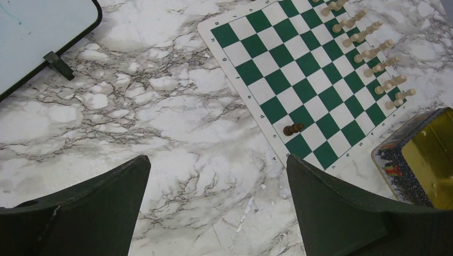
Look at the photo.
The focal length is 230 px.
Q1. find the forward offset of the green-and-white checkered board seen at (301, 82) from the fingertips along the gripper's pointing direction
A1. 9.6 in

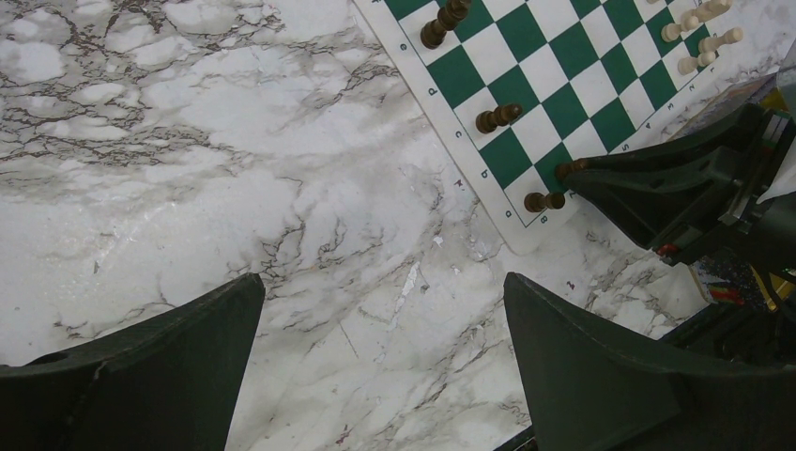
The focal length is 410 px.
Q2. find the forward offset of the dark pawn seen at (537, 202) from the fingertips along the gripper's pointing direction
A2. 5.7 in

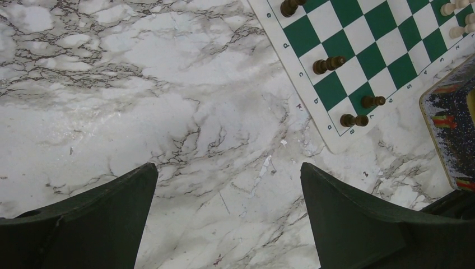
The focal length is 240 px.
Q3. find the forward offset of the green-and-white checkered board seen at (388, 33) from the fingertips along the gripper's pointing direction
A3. 8.9 in

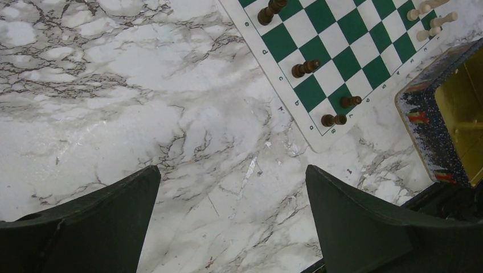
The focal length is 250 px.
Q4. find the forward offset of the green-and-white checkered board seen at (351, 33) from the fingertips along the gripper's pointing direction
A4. 9.7 in

